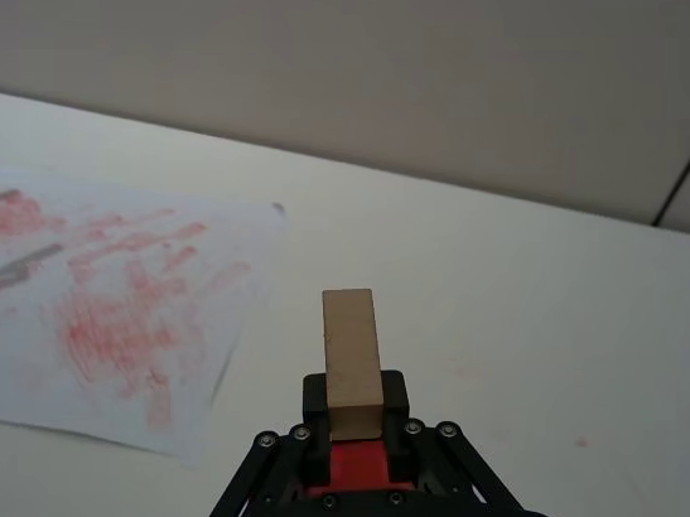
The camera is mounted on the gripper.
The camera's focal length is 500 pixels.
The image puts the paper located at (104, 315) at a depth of 31 centimetres.
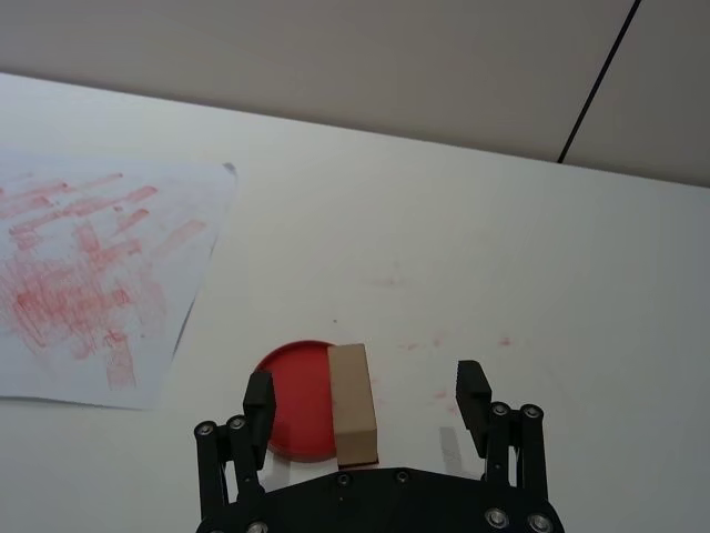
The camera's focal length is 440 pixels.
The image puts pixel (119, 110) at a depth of 37 centimetres.
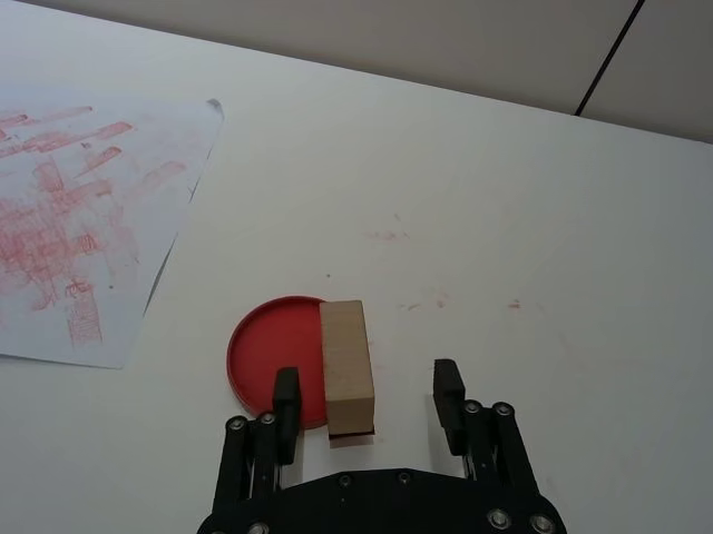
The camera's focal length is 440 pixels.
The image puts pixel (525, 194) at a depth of 30 centimetres.
